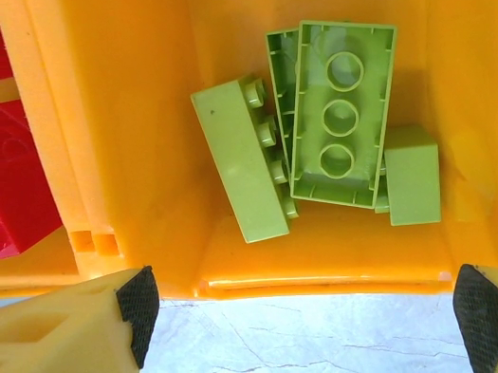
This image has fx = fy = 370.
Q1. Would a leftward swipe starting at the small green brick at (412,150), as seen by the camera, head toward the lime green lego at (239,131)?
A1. Yes

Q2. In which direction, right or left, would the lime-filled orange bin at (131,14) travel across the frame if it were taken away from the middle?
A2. Left

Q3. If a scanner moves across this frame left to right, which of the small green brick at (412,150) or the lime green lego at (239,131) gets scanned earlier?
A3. The lime green lego

